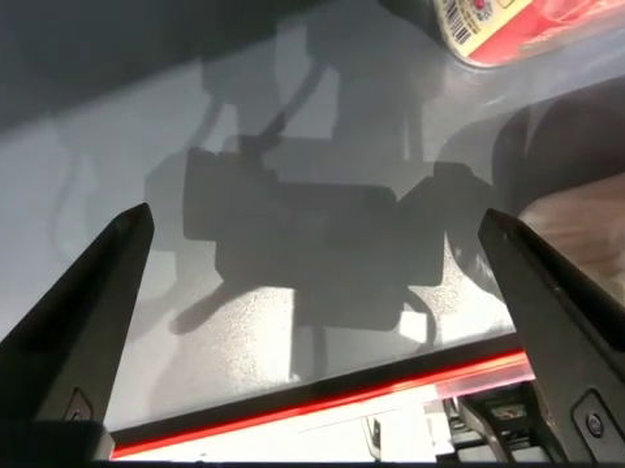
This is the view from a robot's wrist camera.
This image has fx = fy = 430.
the spot at pixel <550, 386> vs the spot at pixel <198, 321> closest: the spot at pixel <550, 386>
range the spot at pixel <219, 98> to the jar near <522, 26>: 104mm
lens-to-jar near <522, 26> distance: 115mm
the spot at pixel <436, 215> depth from viewpoint: 165mm
lens-to-spot at pixel <219, 98> distance: 167mm
